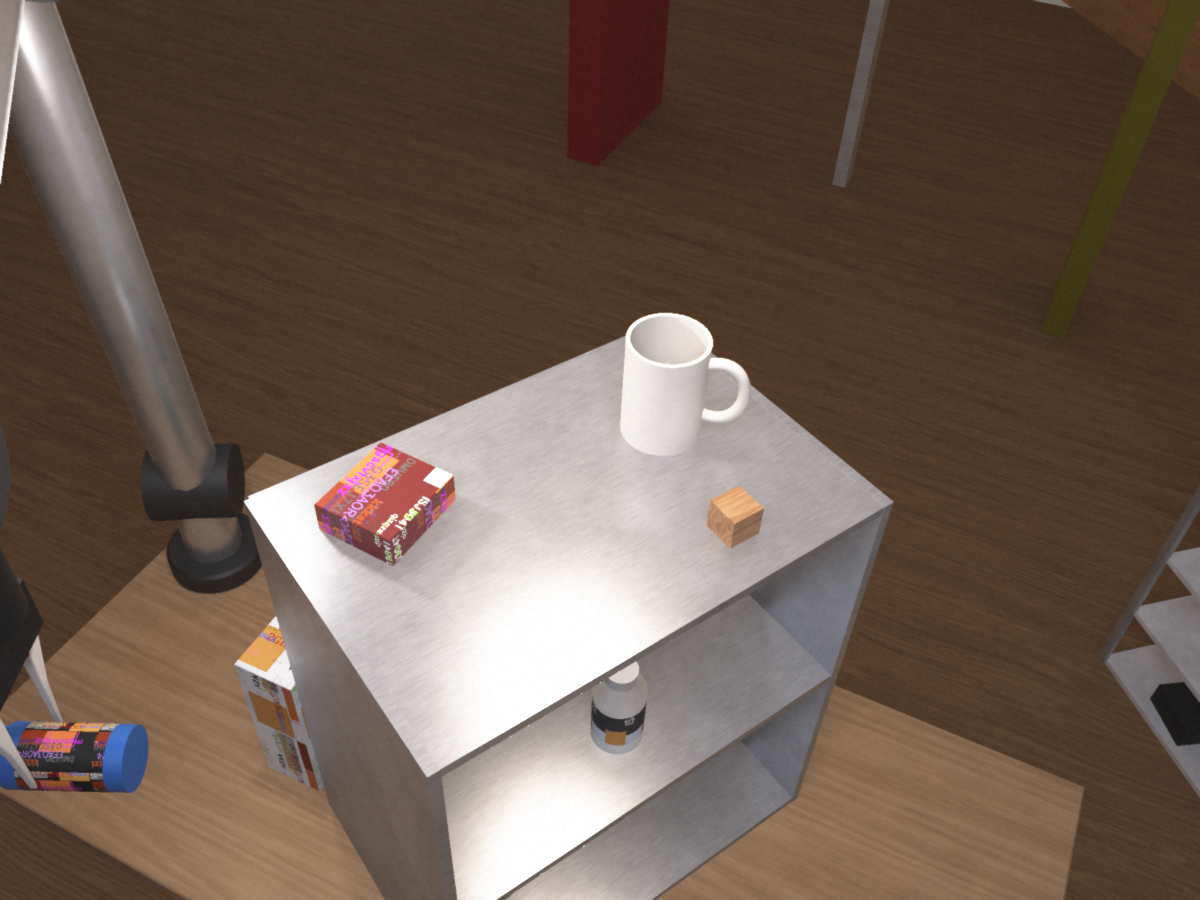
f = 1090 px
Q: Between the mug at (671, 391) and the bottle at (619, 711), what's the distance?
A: That's roughly 28.4 cm.
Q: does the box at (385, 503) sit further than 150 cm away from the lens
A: no
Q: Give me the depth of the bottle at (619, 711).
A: I'd estimate 94.2 cm.
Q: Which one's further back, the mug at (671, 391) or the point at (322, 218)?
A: It's the point at (322, 218).
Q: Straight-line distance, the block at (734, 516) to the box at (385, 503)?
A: My estimate is 26.9 cm.
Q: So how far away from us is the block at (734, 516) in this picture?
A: The depth is 83.9 cm.
